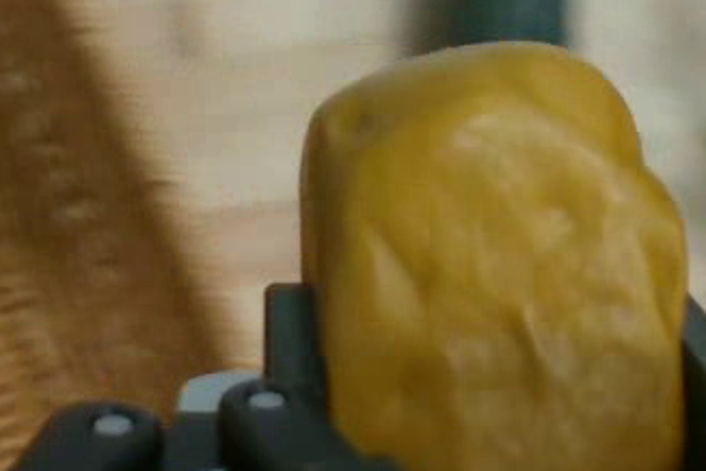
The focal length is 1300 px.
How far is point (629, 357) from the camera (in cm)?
14.5
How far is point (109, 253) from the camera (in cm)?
35.3
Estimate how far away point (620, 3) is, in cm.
40.8
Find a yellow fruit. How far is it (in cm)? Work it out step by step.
Location: (495, 290)
Endpoints: (318, 298), (685, 298)
Size in pixels = 685 - 318 = 367 px
Actual size ~ 4.2 cm
Distance = focal length * actual size / size in pixels = 1300 * 4.2 / 367 = 14.9 cm
